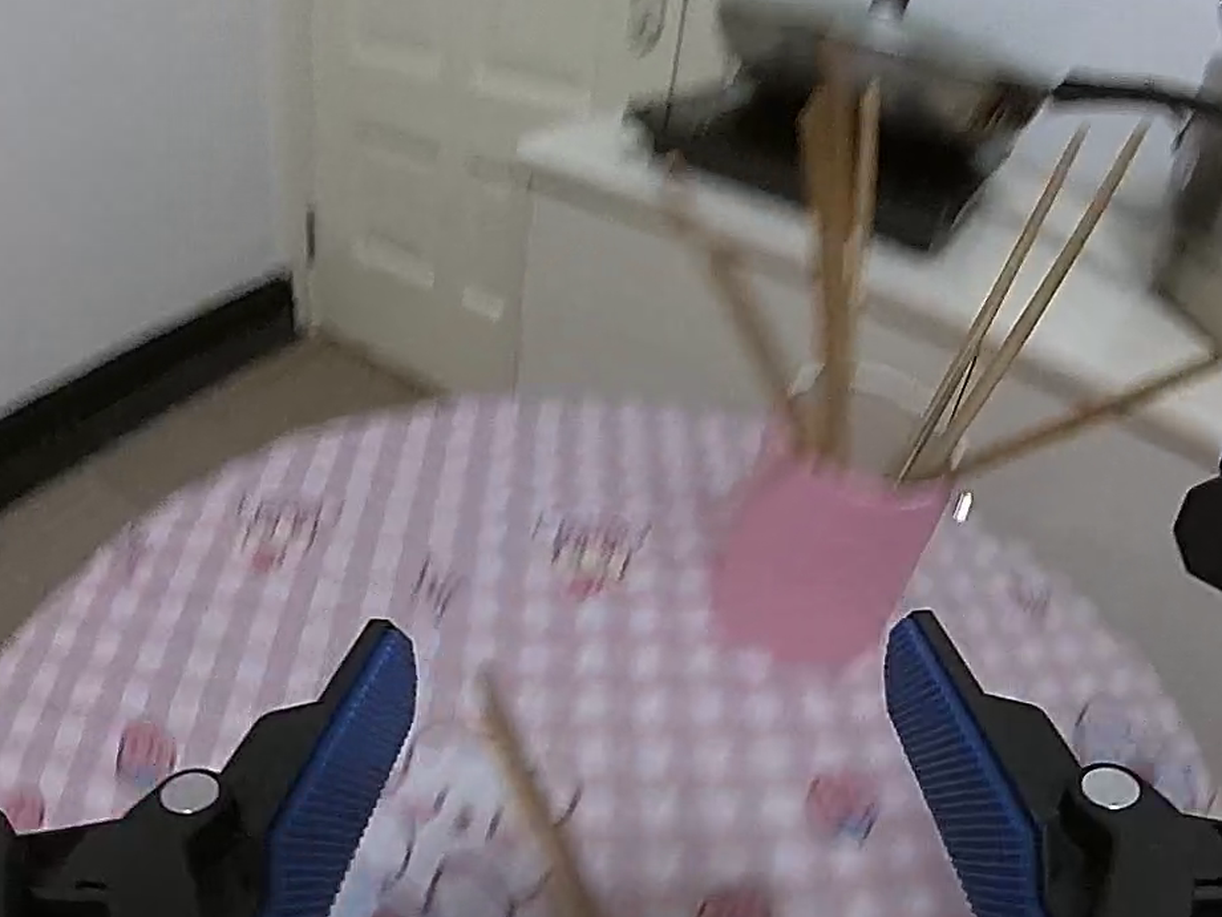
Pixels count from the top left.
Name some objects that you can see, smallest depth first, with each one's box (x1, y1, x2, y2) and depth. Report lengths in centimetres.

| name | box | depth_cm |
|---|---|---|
| pink cup | [712, 424, 952, 666] | 30.9 |
| black stove | [630, 82, 999, 254] | 62.8 |

